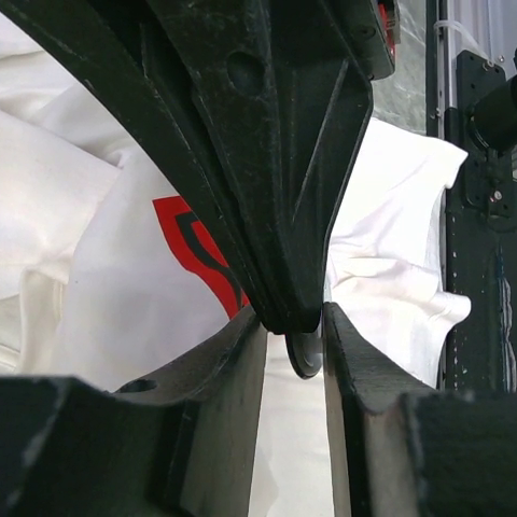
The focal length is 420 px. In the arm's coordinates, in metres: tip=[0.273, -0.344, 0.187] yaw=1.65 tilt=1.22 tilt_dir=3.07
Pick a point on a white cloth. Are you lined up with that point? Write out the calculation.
White cloth: pixel (80, 290)
Going straight down, the gripper lands at: (295, 311)
Offset right in the image ~ -0.078 m
Offset up in the image ~ 0.015 m
Image right, in the arm's axes = (cos(yaw), sin(yaw)) = (cos(1.65), sin(1.65)) = (-0.079, 0.997)
Image up, in the arm's axes = (-sin(yaw), cos(yaw)) = (-0.997, -0.079)
Move = offset right * image right + offset up * image up = -0.078 * (-0.079, 0.997) + 0.015 * (-0.997, -0.079) = (-0.009, -0.079) m
Goal = tip + move = (0.273, -0.344) + (-0.009, -0.079) = (0.264, -0.423) m
Length of the move = sqrt((-0.009)**2 + (-0.079)**2) = 0.080 m
Lined up (within 0.02 m)? 0.080 >= 0.02, so no
